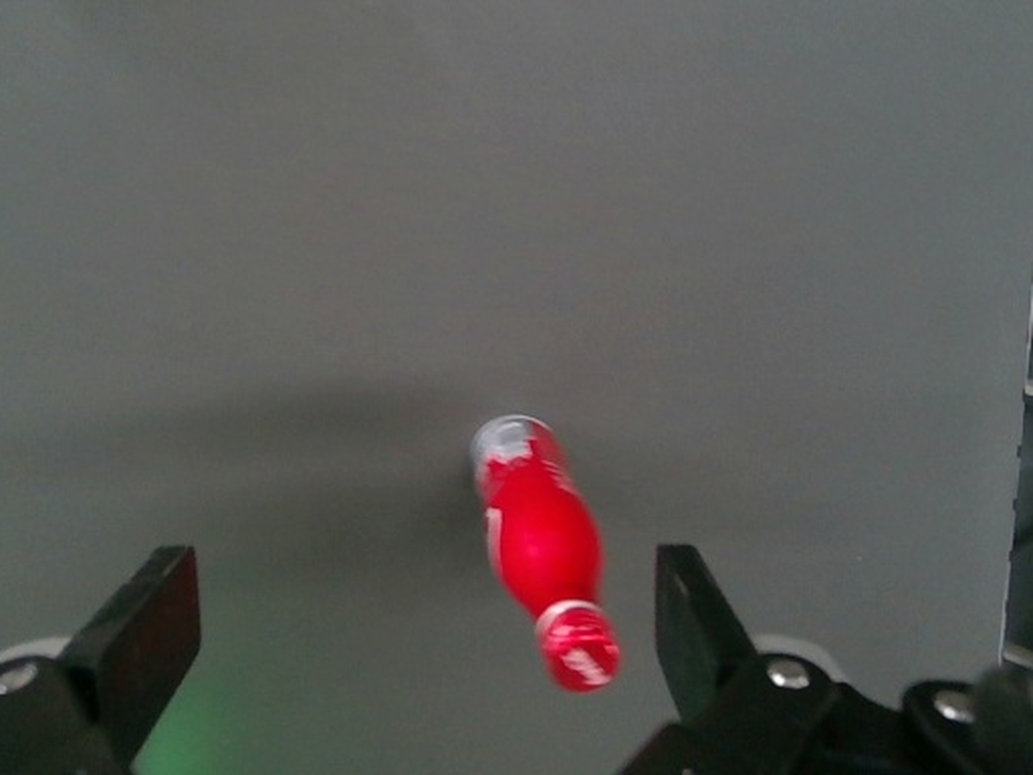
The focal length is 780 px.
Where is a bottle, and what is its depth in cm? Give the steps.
Position in the image: (541, 531)
Endpoints: (491, 564), (600, 543)
Size in pixels = √((600 − 491)² + (564 − 543)²) = 111 px
True size ≈ 5.4 cm
Depth = focal length × true size ÷ size in pixels = 780 × 5.4 ÷ 111 = 37.9 cm
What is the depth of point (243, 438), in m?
0.456
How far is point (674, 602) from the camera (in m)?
0.121
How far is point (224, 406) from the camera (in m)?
0.450
